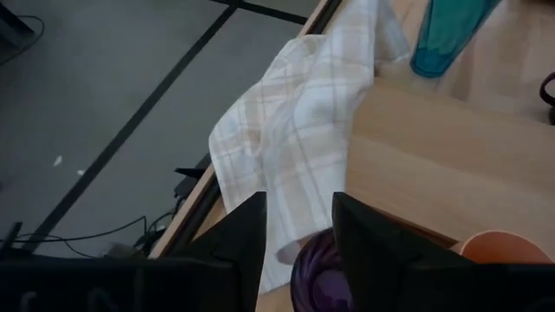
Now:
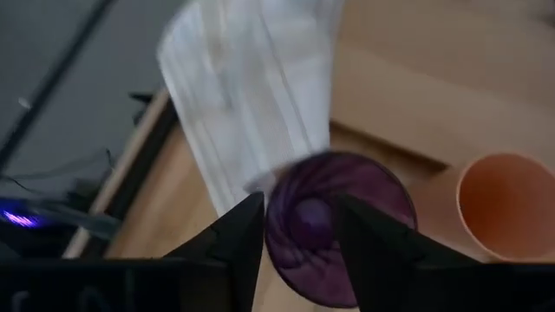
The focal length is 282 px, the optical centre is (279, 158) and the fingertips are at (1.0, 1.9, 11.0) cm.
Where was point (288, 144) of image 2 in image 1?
[311, 218]
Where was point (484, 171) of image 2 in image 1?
[482, 244]
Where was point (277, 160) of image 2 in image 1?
[302, 231]
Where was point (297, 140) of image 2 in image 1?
[318, 215]
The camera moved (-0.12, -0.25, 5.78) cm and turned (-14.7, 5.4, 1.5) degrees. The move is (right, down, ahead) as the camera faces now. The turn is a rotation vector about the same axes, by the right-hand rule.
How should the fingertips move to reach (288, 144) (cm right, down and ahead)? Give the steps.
Same point in image 1: (311, 218)
Lens distortion: small
Without the rotation = (311, 218) rotated by (14.7, -5.4, -1.5) degrees = (284, 144)
Parallax in x = 284 - 288 = -4 px, too small to triangulate
Depth: about 17.7 cm
Right of the camera = (x - centre x) * depth / focal length = (288 - 279) * 17.7 / 282 = 0.6 cm
Down from the camera = (y - centre y) * depth / focal length = (144 - 158) * 17.7 / 282 = -0.9 cm
Offset = (right, down, depth) - fingertips = (0.6, -0.9, 17.7) - (1.0, 1.9, 11.0) = (-0.4, -2.8, 6.7) cm
Is that point where the fingertips would close? no
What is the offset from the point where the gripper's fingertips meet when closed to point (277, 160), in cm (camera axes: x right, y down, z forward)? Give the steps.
Same point in image 1: (302, 231)
Lens distortion: small
Without the rotation = (302, 231) rotated by (14.7, -5.4, -1.5) degrees = (276, 157)
Parallax in y = 157 - 160 = -3 px, too small to triangulate
Depth: about 17.9 cm
Right of the camera = (x - centre x) * depth / focal length = (277 - 279) * 17.9 / 282 = -0.1 cm
Down from the camera = (y - centre y) * depth / focal length = (160 - 158) * 17.9 / 282 = 0.1 cm
Offset = (right, down, depth) - fingertips = (-0.1, 0.1, 17.9) - (1.0, 1.9, 11.0) = (-1.1, -1.8, 6.9) cm
Is that point where the fingertips would close? no
